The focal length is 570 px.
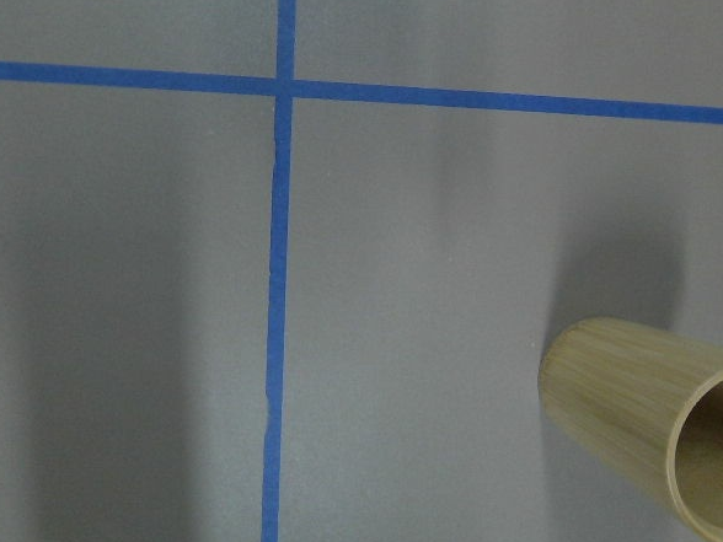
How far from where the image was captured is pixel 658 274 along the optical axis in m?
0.364

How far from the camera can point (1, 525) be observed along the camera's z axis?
33.2 cm

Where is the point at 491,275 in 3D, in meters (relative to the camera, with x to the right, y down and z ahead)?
(0.080, 0.003, 0.353)

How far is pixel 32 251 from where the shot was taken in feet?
1.061

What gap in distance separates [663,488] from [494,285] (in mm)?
147

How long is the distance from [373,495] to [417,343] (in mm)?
100

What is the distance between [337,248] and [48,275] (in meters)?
0.166

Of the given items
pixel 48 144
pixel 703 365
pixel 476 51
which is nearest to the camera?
pixel 703 365

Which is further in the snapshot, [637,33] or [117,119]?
[637,33]

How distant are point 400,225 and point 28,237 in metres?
0.214

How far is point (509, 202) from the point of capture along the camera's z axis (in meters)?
0.351

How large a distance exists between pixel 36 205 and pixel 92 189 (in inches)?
1.28

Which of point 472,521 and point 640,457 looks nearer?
point 640,457

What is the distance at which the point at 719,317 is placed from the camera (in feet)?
1.216

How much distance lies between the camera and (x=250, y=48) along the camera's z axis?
328mm

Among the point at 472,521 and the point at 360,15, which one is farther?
the point at 472,521

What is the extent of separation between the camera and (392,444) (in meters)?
0.354

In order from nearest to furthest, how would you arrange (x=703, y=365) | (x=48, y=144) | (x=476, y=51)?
(x=703, y=365)
(x=48, y=144)
(x=476, y=51)

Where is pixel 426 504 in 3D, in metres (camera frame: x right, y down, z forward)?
(0.041, 0.148, 0.359)

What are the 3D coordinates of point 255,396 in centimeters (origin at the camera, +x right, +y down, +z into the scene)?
(-6.4, 7.6, 34.3)

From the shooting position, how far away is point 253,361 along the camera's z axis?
0.341 m

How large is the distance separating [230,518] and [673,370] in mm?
260

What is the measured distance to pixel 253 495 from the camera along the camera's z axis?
0.347 meters
